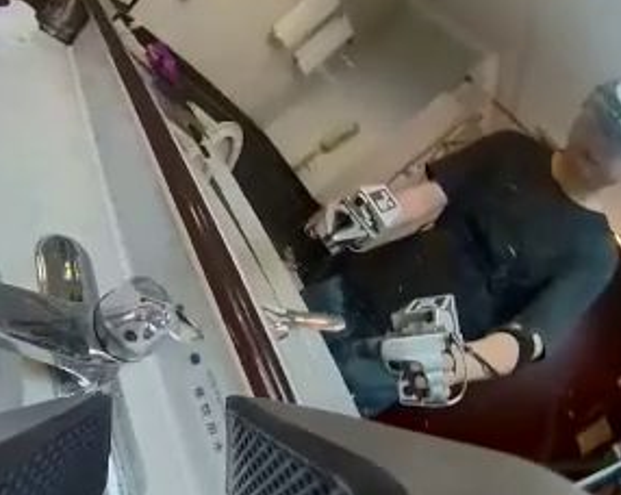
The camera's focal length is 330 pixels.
[request] How much more remote from the camera is point (127, 200) than point (137, 478)?
a) 6.1 in b) 3.5 in
[reply] a
[request] Camera distance of point (144, 459)?
a) 5.1 in b) 9.1 in
[reply] b
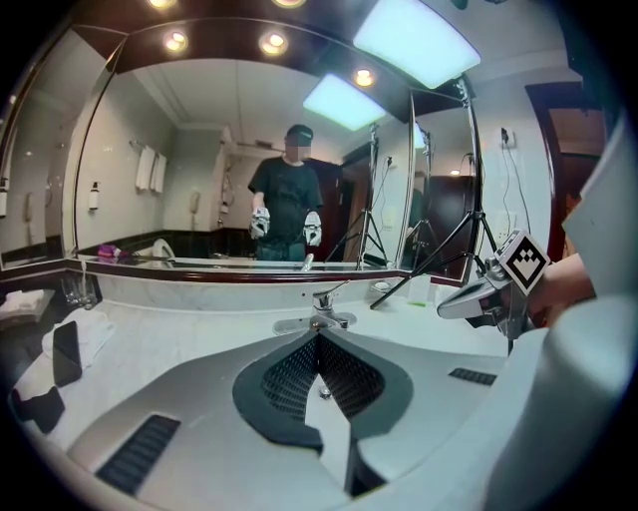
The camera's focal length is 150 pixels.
[request] How much more remote from the camera is point (382, 284) than point (424, 331)?
a) 26.0 in b) 12.4 in c) 5.9 in d) 2.8 in
[reply] c
[request] Camera distance of point (240, 176)?
a) 123.7 in b) 214.5 in c) 71.3 in d) 41.1 in
[reply] c
